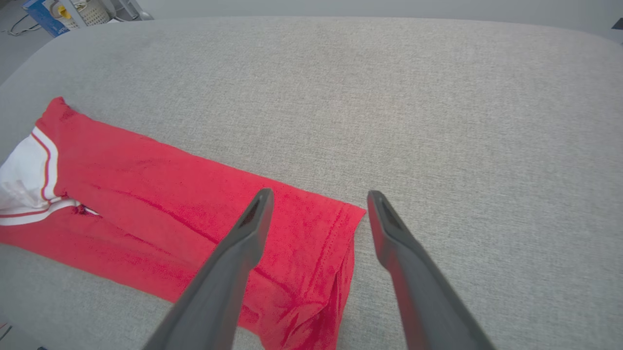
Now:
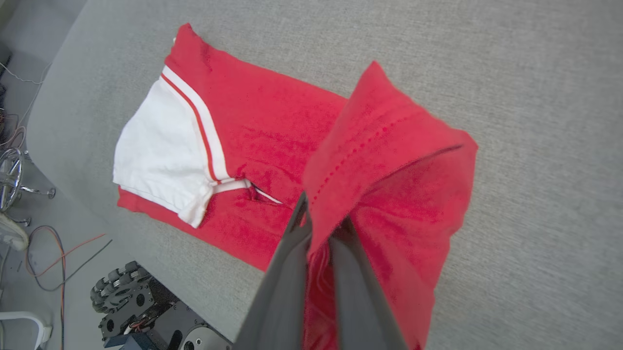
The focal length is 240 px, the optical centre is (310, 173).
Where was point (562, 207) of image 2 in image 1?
[364, 206]
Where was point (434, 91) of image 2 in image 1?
[283, 141]
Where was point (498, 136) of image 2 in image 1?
[322, 165]
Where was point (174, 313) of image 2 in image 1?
out of view
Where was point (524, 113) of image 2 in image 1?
[337, 150]
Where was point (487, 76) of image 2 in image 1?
[314, 129]
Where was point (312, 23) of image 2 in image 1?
[201, 101]
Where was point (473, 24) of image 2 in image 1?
[306, 98]
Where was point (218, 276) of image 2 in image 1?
[108, 321]
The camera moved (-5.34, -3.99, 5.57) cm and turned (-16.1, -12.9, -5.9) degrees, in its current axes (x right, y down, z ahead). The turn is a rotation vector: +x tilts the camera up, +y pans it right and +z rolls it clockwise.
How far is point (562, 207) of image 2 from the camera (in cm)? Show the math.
Match in image 1: (364, 206)
Lens distortion: too large to triangulate
Depth ≈ 12.8 cm
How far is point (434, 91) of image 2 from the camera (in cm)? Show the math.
Match in image 1: (283, 141)
Lens distortion: small
With the camera's turn undone = (283, 141) rotated by (16.1, 12.9, 5.9) degrees = (345, 67)
Disparity in x = 345 - 434 = -89 px
Pixels from centre = 345 - 310 = 35 px
Depth = (focal length × move right - pixels from centre × move ahead) / disparity = (240 × (-5.34) - 35 × 5.57) / (-89) = (-1281.6 - 194.95) / (-89) = -1476.55 / (-89) = 16.6 cm
